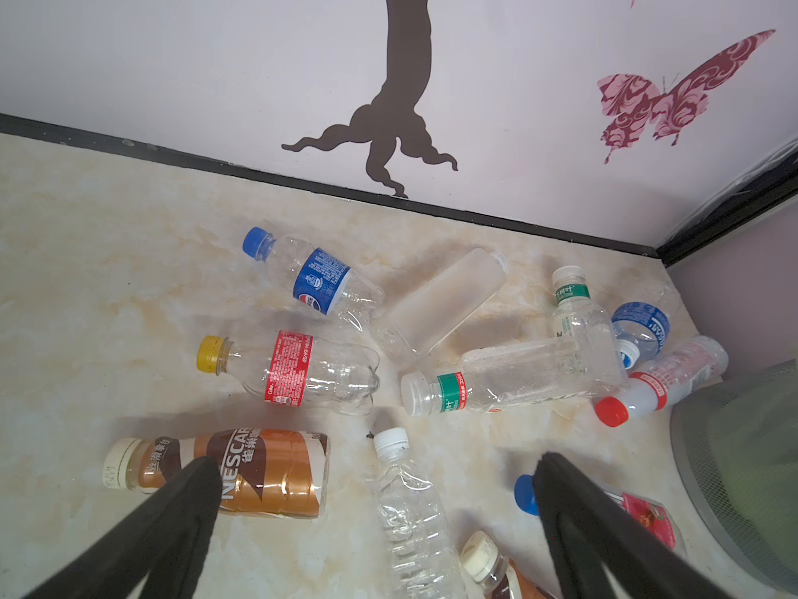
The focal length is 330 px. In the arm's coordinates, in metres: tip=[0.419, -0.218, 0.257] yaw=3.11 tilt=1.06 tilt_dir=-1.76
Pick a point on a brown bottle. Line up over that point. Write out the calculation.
Brown bottle: pixel (264, 472)
Where the gripper would land: (302, 501)
Gap right in the picture ≈ -0.031 m
Gap up in the picture ≈ 0.017 m
Picture right, in the arm's axes = (cos(yaw), sin(yaw)) = (cos(3.11), sin(3.11)) = (-1.000, 0.032)
Picture up, in the arm's axes = (-sin(yaw), cos(yaw)) = (-0.032, -1.000)
Move = gap right * picture right + gap up * picture up = -0.031 * (-1.000, 0.032) + 0.017 * (-0.032, -1.000) = (0.030, -0.018) m
Goal = tip + move = (0.419, -0.218) + (0.030, -0.018) = (0.449, -0.236) m
Length of the move = sqrt(0.030^2 + (-0.018)^2) = 0.035 m
Already lined up (within 0.02 m)? 0.035 >= 0.02, so no
